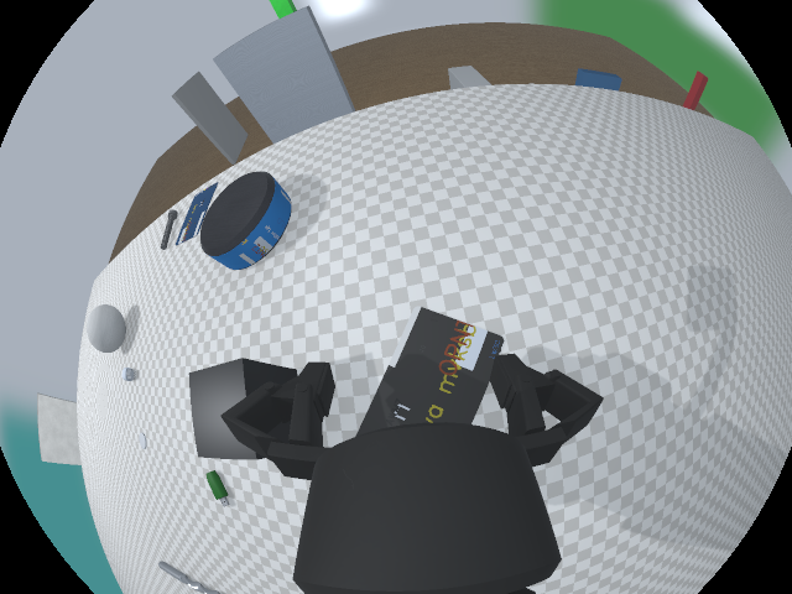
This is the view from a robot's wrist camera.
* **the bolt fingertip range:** 14 inches
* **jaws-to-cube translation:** left: 4 inches, down: 0 inches, back: 1 inch
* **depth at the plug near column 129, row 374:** 7 inches
